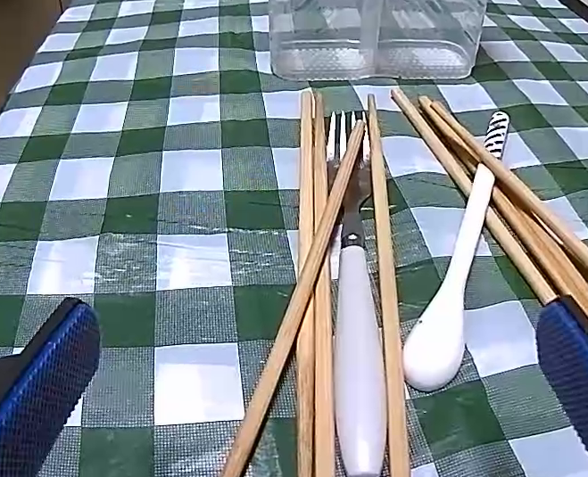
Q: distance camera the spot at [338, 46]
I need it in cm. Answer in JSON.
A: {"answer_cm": 33.2}
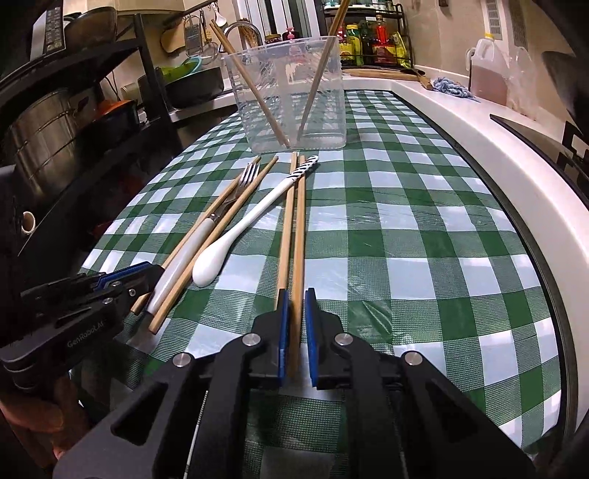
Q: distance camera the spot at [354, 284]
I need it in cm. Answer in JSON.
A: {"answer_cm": 13.5}
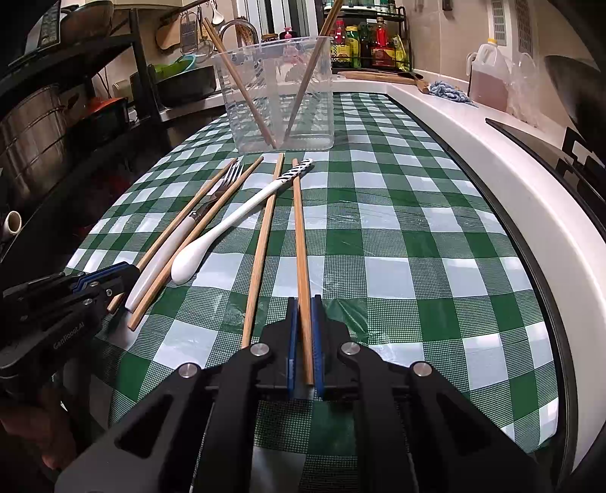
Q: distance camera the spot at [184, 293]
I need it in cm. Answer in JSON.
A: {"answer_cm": 14.2}
